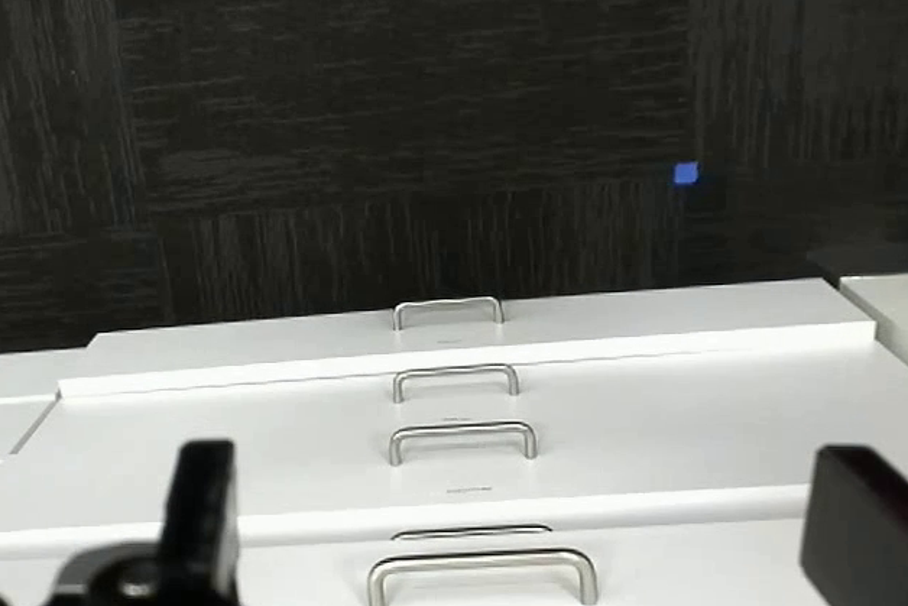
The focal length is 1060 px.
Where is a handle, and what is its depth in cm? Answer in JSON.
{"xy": [547, 556], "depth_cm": 50.0}
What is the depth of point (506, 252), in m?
1.228
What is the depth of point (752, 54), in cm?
113.2
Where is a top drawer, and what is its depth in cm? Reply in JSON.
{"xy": [791, 314], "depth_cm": 100.1}
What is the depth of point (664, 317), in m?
1.030
